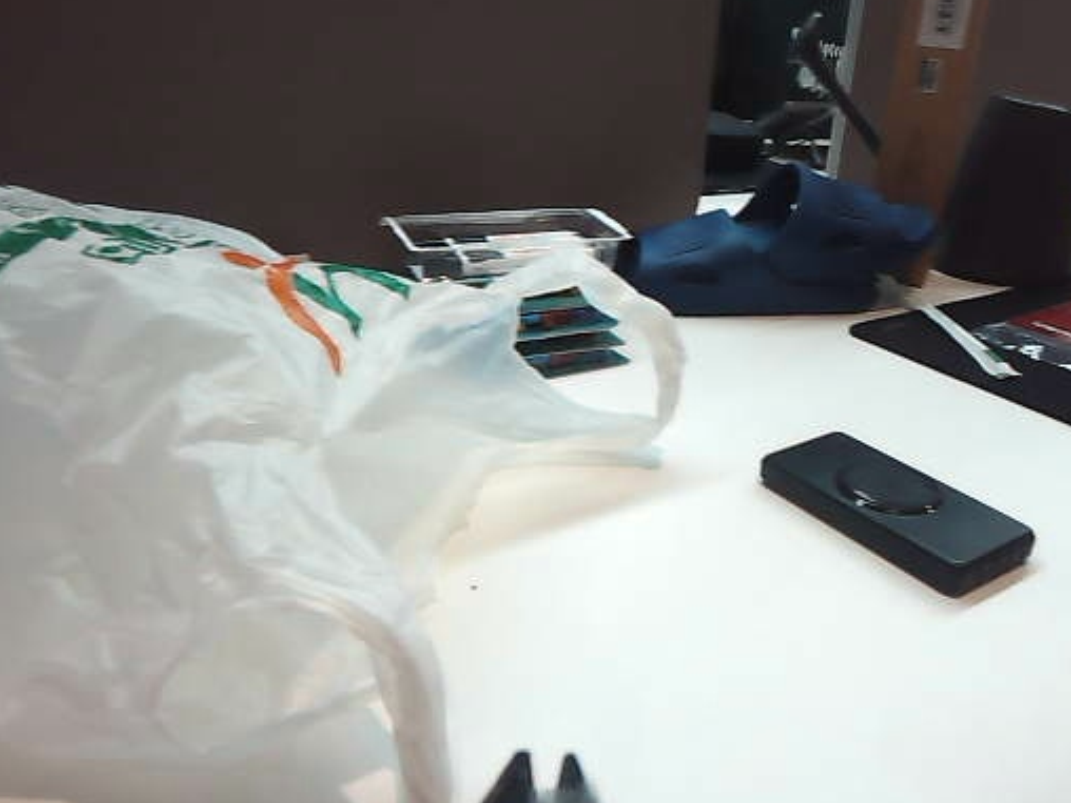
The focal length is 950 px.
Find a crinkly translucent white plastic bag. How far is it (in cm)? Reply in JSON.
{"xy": [222, 445], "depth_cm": 30.5}
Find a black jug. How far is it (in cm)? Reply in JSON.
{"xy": [1013, 205], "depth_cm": 94.3}
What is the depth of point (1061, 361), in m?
0.759
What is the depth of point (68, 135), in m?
0.653
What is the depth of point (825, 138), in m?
1.662
